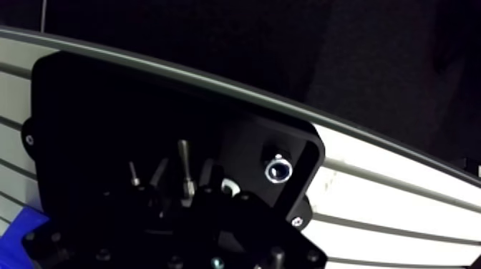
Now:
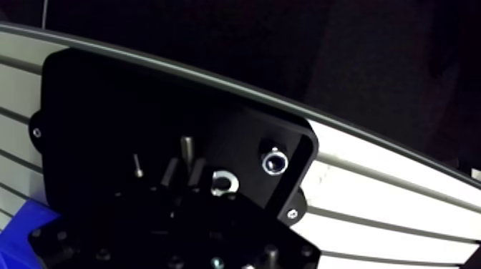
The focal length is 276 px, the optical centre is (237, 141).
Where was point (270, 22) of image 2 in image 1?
[272, 18]
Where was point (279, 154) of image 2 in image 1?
[283, 162]
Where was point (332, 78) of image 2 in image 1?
[335, 74]
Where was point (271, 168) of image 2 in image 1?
[274, 176]
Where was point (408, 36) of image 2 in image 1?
[411, 32]
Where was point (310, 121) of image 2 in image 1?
[316, 125]
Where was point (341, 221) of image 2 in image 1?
[347, 227]
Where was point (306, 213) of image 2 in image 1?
[312, 220]
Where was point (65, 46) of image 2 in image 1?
[55, 49]
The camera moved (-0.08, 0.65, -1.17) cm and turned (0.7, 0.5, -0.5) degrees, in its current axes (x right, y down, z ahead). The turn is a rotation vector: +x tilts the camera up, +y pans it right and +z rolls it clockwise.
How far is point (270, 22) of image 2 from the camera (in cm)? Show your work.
Same point in image 1: (272, 18)
Lens distortion: too large to triangulate
Estimated depth ≈ 100.6 cm
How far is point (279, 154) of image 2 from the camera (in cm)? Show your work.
Same point in image 1: (283, 162)
Lens distortion: small
With the camera's turn undone = (283, 162) rotated by (-0.7, -0.5, 0.5) degrees = (280, 166)
Parallax in y = 166 − 154 = 12 px
Pixels from centre = 166 − 141 = 25 px
Depth = (focal length × move down − pixels from centre × move ahead) / parallax = (276 × 0.65 − 25 × (-1.17)) / 12 = (179.4 − (-29.25)) / 12 = 208.65 / 12 = 17.4 cm
